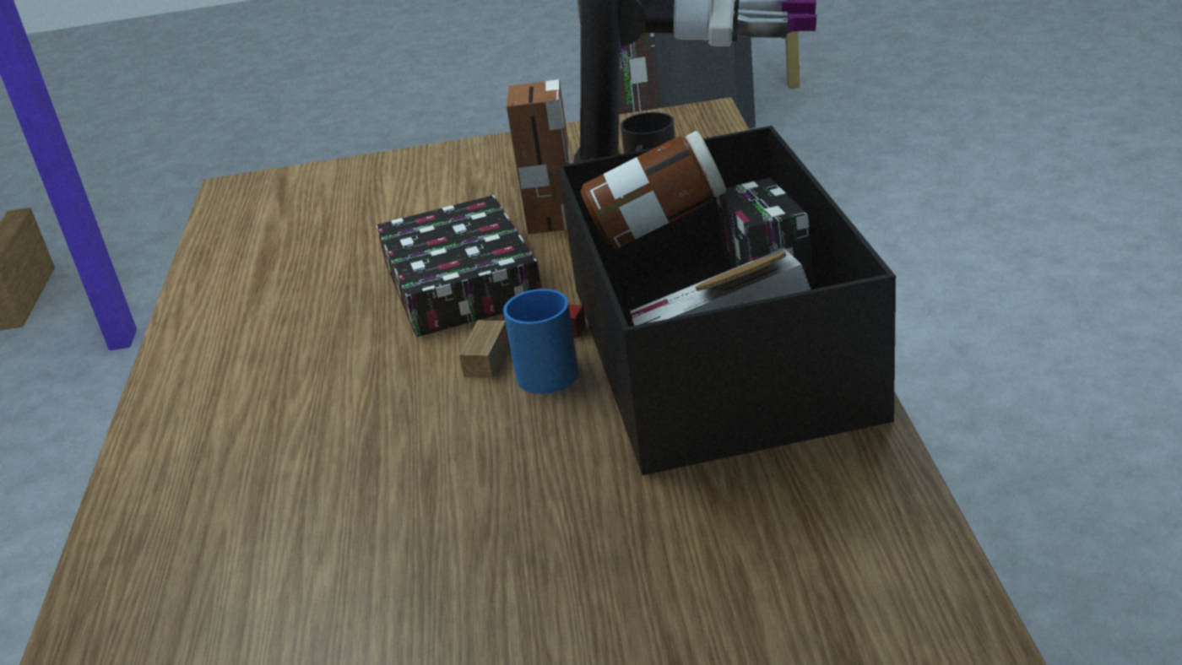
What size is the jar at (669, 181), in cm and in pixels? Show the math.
True span ≈ 14.5 cm
Endpoints: (593, 220), (713, 160)
Span in the image = √((713 - 593)² + (220 - 160)²) = 134 px
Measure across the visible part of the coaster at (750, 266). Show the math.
True span ≈ 9.4 cm
Endpoints: (695, 289), (785, 253)
Span in the image = √((785 - 695)² + (289 - 253)²) = 97 px
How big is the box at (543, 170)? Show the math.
True span ≈ 19.8 cm
Endpoints: (531, 83), (552, 231)
Span in the image = √((552 - 531)² + (231 - 83)²) = 149 px
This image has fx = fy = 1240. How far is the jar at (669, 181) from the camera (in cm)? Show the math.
Depth = focal length · true span / span in the image = 1240 · 14.5 / 134 = 134.2 cm
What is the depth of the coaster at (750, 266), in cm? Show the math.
Depth = focal length · true span / span in the image = 1240 · 9.4 / 97 = 120.2 cm
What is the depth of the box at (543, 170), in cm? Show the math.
Depth = focal length · true span / span in the image = 1240 · 19.8 / 149 = 164.8 cm
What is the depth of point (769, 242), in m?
1.304
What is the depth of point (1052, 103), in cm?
374.5
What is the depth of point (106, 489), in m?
1.310
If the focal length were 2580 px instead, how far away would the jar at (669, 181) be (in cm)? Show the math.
Depth = focal length · true span / span in the image = 2580 · 14.5 / 134 = 279.2 cm
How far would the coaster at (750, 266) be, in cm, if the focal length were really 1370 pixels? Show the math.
Depth = focal length · true span / span in the image = 1370 · 9.4 / 97 = 132.8 cm
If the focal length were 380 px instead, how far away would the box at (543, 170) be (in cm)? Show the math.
Depth = focal length · true span / span in the image = 380 · 19.8 / 149 = 50.5 cm
